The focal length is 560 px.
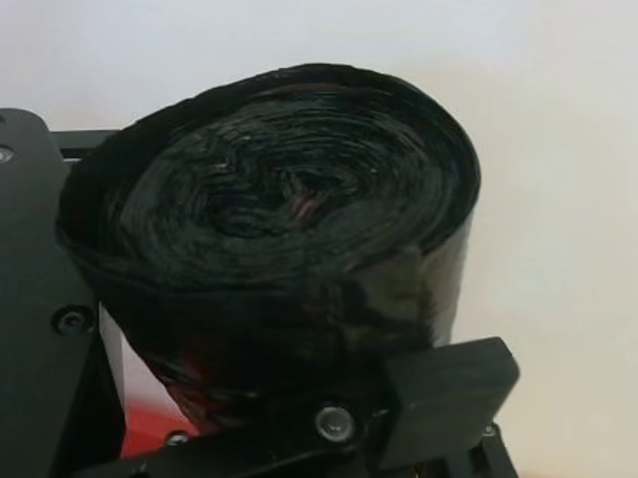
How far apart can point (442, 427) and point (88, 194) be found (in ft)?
0.275

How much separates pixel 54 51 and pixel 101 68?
0.022 metres

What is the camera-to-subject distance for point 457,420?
4.24 inches

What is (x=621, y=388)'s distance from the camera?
0.243 meters

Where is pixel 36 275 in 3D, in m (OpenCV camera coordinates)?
(-0.058, 0.007, 0.112)

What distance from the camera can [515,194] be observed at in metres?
0.219

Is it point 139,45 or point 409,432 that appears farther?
point 139,45

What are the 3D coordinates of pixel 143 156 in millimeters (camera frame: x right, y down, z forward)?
(-37, -17, 116)

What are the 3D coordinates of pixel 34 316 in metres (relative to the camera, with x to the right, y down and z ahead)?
(-0.055, 0.015, 0.105)

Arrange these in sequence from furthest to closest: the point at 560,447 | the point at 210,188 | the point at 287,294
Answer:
1. the point at 560,447
2. the point at 210,188
3. the point at 287,294

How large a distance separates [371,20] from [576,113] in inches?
3.17

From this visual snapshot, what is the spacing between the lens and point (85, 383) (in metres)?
0.098

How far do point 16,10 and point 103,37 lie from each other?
40mm

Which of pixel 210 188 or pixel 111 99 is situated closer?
pixel 210 188

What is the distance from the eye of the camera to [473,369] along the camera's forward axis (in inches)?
4.07

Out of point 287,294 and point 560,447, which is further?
point 560,447

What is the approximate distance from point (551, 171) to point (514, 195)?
0.052ft

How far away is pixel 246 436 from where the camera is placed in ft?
0.314

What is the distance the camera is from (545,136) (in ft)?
0.682

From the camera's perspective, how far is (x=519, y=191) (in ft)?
0.717

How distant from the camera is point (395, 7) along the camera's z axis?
20.1cm

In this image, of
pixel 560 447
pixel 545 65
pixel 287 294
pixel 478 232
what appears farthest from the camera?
pixel 560 447

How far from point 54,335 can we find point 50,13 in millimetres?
178
